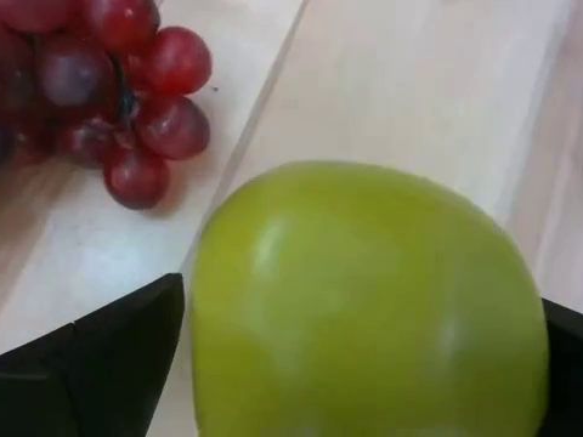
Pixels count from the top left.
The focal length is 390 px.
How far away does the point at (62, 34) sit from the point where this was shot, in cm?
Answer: The camera is 8.9 cm from the point at (62, 34).
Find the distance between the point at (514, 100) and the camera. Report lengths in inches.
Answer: 5.7 in, roughly.
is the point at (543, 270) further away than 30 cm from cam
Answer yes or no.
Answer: no
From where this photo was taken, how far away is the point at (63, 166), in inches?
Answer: Estimated at 4.8 in.
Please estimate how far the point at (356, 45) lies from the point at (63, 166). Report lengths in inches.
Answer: Somewhere around 4.2 in.
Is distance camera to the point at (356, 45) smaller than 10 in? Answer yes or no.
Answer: yes
